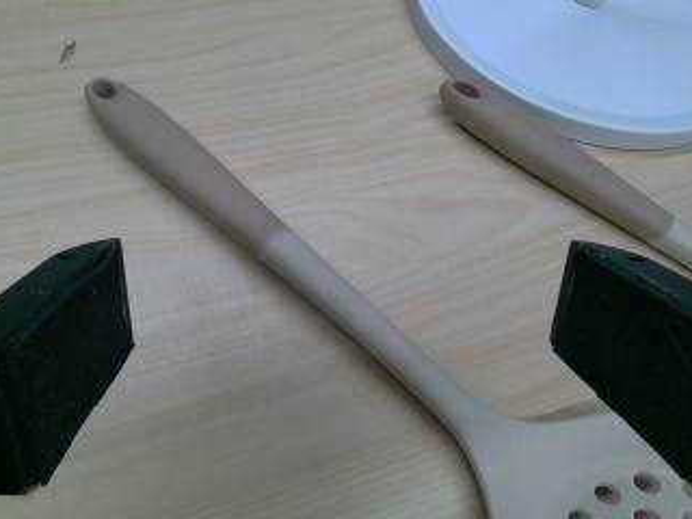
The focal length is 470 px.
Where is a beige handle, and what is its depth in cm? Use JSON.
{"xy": [152, 137], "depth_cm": 19.7}
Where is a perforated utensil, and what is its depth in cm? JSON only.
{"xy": [574, 470], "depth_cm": 15.7}
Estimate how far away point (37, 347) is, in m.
0.07
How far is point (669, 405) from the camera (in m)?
0.07
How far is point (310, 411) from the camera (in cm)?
16.7
